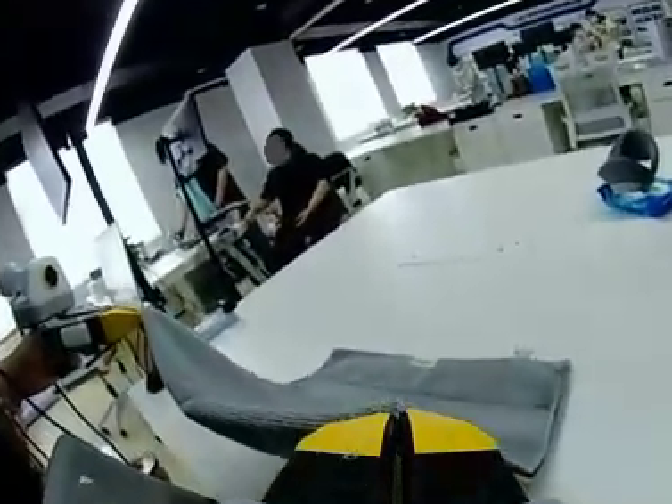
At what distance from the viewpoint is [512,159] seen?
2.632 meters

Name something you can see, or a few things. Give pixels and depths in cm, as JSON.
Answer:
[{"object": "towel", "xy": [401, 390], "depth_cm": 41.8}]

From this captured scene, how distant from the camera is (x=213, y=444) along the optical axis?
1.583ft

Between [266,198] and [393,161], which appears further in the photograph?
[393,161]

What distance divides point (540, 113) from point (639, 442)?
2709 millimetres

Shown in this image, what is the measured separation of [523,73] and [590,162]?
10.020ft

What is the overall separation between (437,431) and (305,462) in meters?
0.035

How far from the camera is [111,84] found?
3596 millimetres

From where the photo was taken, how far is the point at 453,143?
3.073 meters

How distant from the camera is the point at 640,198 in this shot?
0.481 meters

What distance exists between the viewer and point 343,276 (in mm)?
860

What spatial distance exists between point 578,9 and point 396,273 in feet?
22.178

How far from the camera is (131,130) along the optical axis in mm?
4415

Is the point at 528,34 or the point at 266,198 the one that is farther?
the point at 528,34

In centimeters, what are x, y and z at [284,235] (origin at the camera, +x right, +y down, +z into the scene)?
(-36.9, -11.3, 267.4)

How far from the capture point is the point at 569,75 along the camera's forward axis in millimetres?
2153

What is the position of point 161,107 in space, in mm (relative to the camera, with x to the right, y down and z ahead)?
(-2557, -2015, 4712)

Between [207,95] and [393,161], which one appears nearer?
[393,161]
